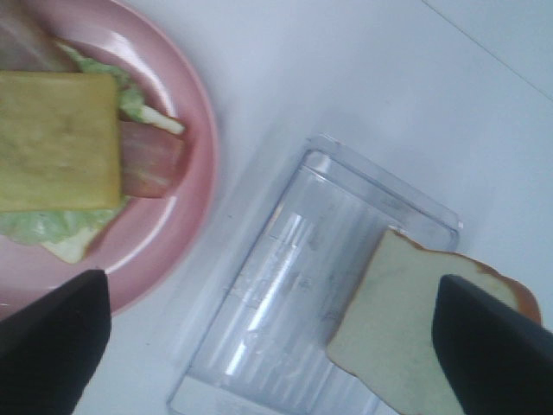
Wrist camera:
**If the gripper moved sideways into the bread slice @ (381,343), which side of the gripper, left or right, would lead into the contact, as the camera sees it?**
right

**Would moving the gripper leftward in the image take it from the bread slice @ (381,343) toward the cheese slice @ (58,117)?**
yes

